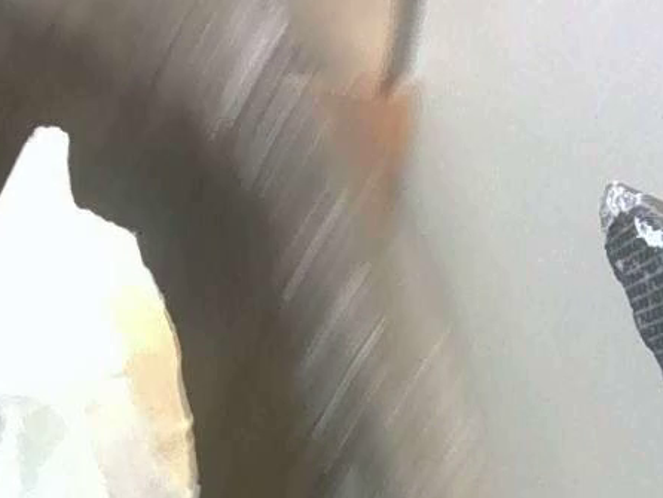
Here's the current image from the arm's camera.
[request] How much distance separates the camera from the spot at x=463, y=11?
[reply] 86.2 centimetres
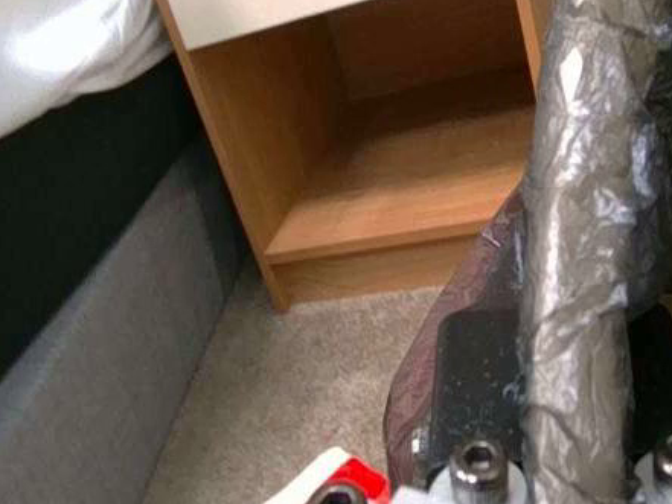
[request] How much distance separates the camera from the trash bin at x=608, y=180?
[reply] 10.3 centimetres
